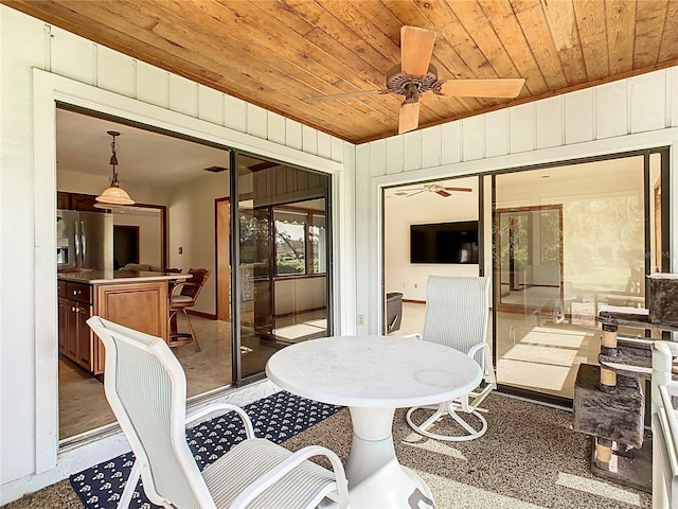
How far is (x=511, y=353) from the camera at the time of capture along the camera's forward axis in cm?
329

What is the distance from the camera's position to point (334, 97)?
2.25 m

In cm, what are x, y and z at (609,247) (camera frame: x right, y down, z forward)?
(210, -5, 280)

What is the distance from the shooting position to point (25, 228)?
1.89 m

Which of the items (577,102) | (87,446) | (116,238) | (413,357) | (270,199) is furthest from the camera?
(116,238)

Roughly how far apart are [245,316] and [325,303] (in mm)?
1043

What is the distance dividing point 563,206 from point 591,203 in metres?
0.20

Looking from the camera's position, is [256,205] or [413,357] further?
[256,205]

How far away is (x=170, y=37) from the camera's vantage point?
2146 mm

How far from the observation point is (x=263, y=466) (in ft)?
4.23

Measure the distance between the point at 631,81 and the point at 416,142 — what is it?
66.7 inches

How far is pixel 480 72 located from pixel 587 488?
2.60m

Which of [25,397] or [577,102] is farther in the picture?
[577,102]

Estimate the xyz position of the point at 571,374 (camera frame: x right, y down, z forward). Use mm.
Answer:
(2006, 1037, 3119)

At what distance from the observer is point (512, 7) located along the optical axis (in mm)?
1891

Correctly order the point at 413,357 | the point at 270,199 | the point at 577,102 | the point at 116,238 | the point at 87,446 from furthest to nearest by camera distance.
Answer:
the point at 116,238, the point at 270,199, the point at 577,102, the point at 87,446, the point at 413,357

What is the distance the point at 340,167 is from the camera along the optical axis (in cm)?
400

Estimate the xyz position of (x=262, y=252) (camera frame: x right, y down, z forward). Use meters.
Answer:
(-0.72, -0.01, 3.41)

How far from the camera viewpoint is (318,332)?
3.93m

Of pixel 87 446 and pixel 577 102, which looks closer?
pixel 87 446

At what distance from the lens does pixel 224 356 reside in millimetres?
4070

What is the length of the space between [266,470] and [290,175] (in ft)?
9.21

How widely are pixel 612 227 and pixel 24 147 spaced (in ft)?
12.7
